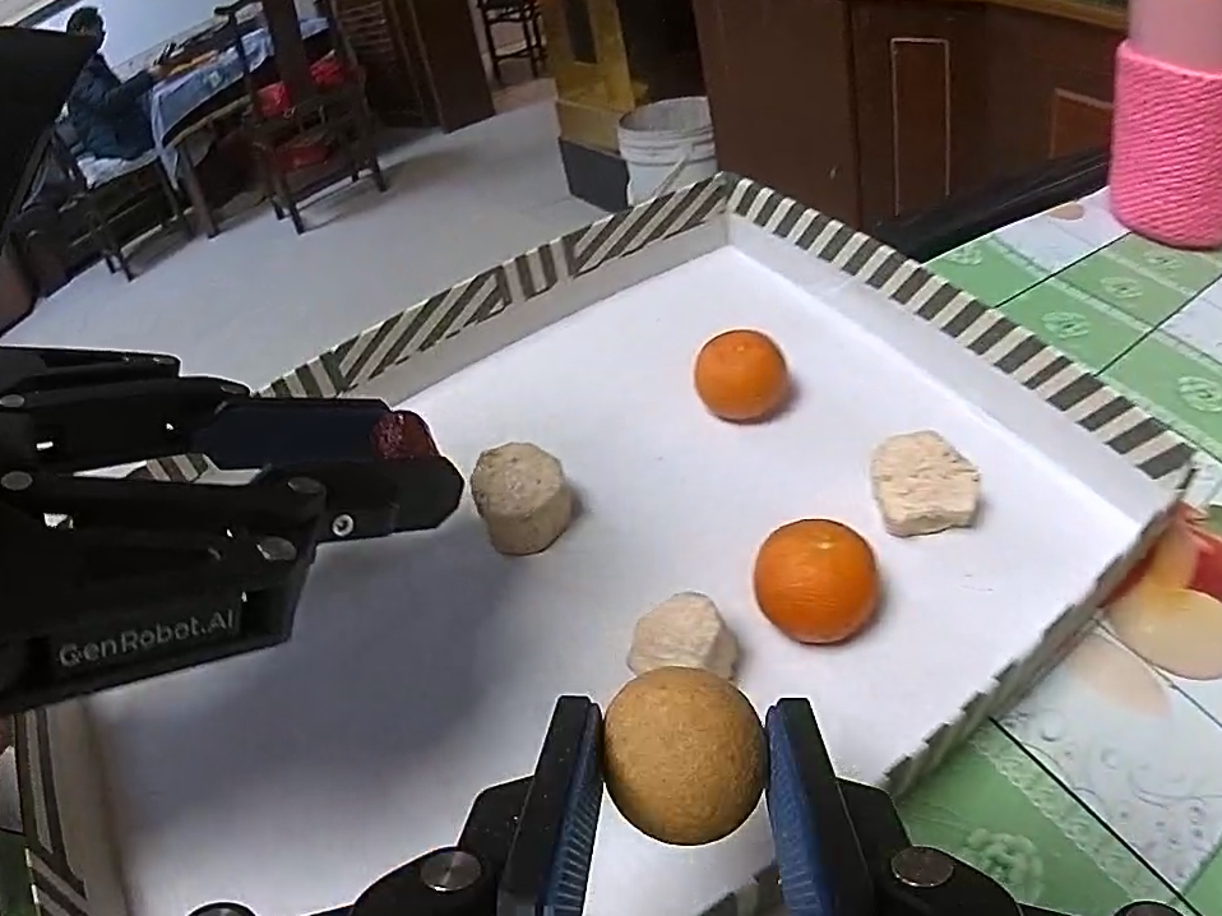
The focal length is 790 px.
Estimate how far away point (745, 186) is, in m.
0.303
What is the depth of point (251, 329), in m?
2.127
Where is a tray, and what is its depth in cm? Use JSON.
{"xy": [271, 783], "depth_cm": 18.9}
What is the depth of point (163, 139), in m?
2.532
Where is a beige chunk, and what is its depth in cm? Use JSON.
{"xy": [518, 484], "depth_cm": 22.8}
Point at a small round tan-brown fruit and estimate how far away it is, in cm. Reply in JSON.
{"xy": [681, 736], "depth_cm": 10.5}
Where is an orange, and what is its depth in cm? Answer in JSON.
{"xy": [817, 569], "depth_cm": 19.0}
